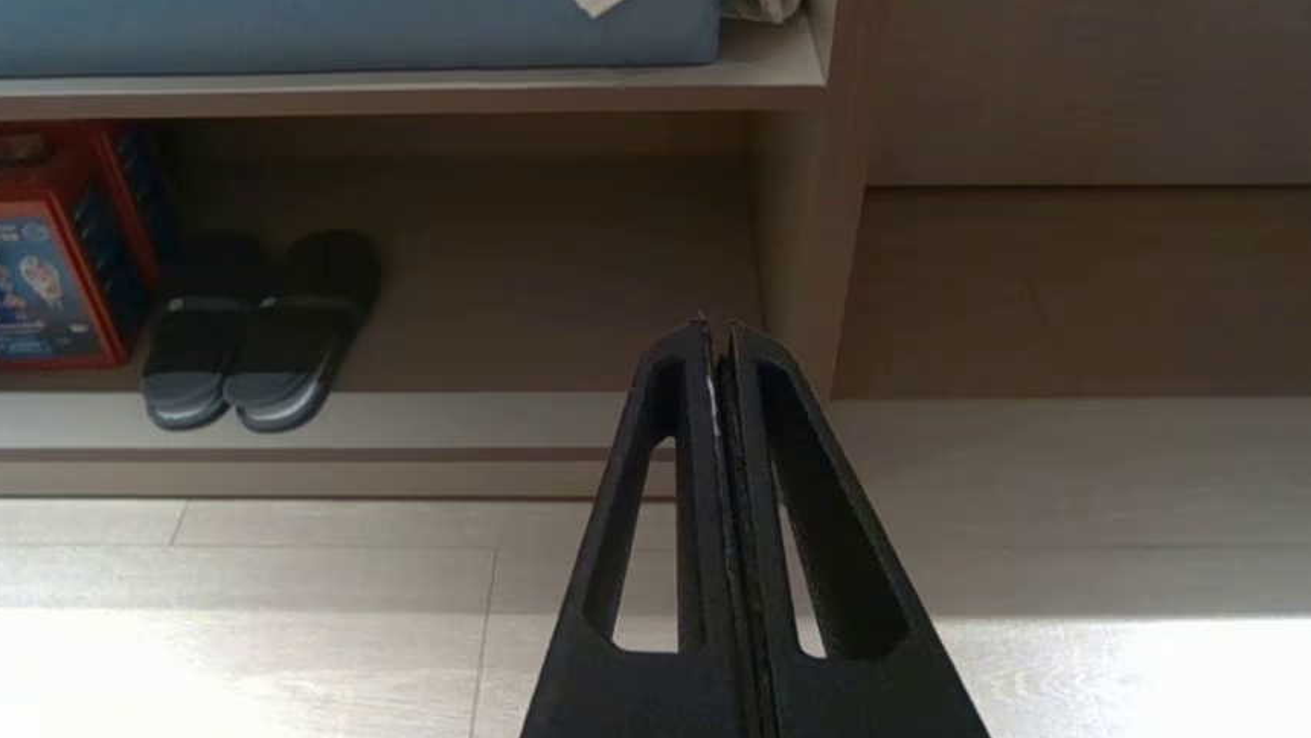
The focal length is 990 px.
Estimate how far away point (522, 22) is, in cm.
65.8
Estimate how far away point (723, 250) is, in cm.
110.9
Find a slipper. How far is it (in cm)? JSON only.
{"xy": [310, 316], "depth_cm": 99.2}
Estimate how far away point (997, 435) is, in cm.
100.5
